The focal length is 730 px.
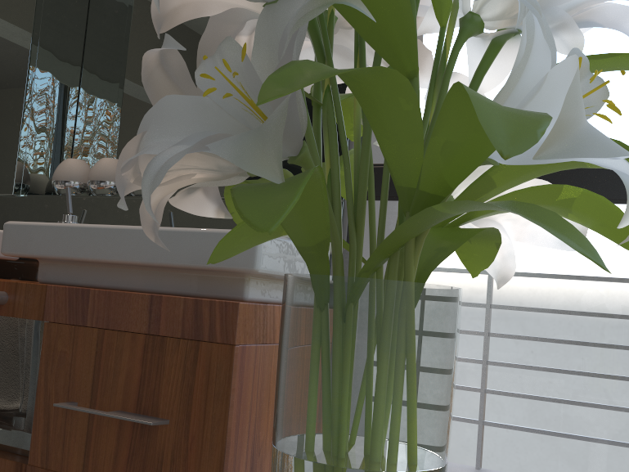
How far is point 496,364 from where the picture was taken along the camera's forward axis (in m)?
7.00

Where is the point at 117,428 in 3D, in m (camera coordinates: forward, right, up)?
(1.50, -0.41, -0.40)

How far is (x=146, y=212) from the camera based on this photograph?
64 cm

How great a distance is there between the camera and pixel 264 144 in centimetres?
44

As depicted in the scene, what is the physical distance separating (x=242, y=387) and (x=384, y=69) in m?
1.10

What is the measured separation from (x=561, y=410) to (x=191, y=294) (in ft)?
9.20

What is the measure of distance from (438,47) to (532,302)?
135 inches

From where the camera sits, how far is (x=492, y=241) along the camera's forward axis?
2.22ft

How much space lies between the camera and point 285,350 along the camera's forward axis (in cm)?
55

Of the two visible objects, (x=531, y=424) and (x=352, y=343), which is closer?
(x=352, y=343)

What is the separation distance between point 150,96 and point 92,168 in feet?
5.90

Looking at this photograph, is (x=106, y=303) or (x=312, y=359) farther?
(x=106, y=303)

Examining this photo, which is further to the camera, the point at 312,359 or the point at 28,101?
the point at 28,101

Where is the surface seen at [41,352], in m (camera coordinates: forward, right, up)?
(1.61, -0.61, -0.26)

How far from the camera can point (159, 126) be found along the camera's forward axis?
0.55m

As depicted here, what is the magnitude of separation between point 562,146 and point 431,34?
13.0 feet

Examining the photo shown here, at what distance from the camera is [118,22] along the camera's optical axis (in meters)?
2.55

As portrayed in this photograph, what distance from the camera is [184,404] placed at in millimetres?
1431

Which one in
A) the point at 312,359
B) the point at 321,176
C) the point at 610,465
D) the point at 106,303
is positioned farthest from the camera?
the point at 610,465

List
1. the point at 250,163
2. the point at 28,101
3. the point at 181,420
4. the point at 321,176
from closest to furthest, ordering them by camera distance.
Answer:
the point at 250,163, the point at 321,176, the point at 181,420, the point at 28,101

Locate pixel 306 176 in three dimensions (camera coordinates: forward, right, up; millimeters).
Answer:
(424, -5, 35)

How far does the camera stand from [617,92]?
3.98 m

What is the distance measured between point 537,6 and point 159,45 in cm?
216
